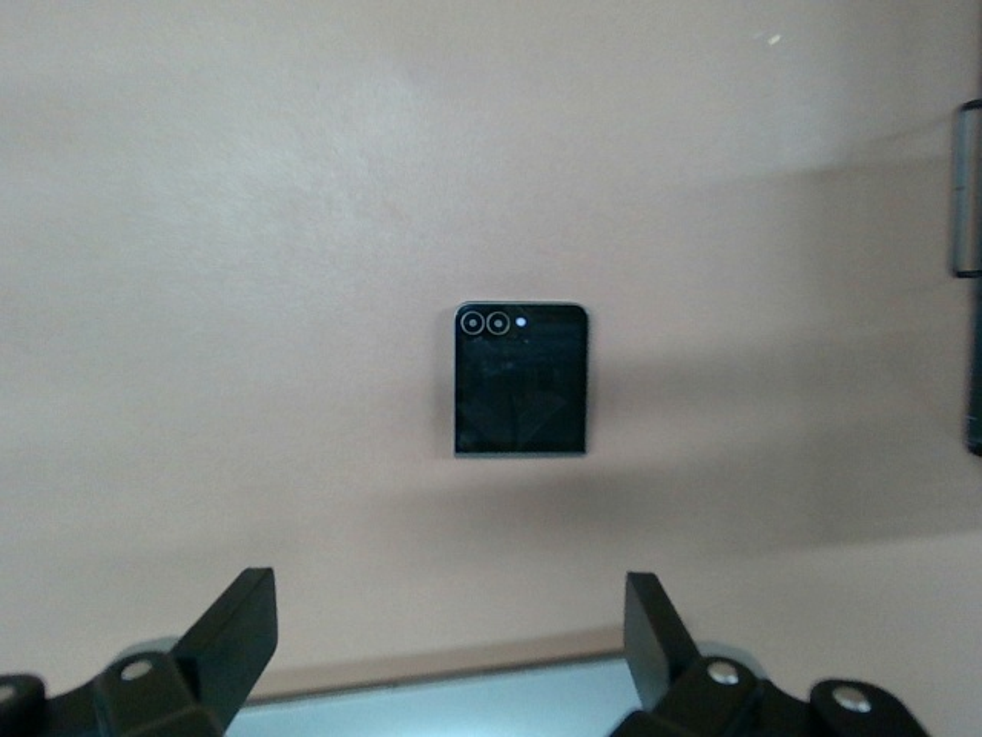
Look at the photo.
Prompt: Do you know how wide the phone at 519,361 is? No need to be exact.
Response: About 7cm

